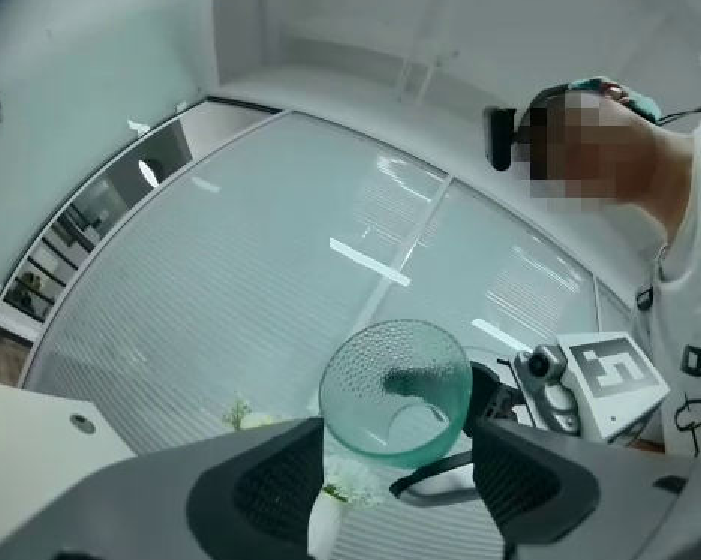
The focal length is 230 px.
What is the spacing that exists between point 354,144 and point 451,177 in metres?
0.569

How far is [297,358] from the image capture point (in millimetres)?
608

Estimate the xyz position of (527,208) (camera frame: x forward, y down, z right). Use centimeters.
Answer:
(113.8, -49.9, 108.3)

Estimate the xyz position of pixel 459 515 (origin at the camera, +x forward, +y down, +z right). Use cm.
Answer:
(36.4, 64.3, 26.1)

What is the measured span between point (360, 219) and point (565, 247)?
4.169ft

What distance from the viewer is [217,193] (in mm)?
928

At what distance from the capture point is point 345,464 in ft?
1.033

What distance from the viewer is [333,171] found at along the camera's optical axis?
105.1 centimetres

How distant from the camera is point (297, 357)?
2.004 ft

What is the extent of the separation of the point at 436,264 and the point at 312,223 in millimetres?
493

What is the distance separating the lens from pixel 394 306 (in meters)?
0.712

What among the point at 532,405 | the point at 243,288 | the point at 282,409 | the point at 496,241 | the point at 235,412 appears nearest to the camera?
the point at 532,405

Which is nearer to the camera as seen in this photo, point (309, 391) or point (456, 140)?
point (309, 391)

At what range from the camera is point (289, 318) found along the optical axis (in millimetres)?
670

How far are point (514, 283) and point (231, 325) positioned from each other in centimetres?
108.2

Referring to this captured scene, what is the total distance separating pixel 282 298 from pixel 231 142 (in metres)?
1.017

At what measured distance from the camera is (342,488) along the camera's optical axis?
28.0 centimetres

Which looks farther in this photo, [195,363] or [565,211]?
[565,211]

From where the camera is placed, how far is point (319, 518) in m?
0.264

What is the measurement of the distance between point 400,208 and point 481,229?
40.9 centimetres

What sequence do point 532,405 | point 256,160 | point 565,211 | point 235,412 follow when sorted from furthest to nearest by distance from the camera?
point 565,211 > point 256,160 > point 235,412 > point 532,405

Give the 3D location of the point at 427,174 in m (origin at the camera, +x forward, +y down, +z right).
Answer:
(1.138, -0.584, 0.391)

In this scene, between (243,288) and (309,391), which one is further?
(243,288)
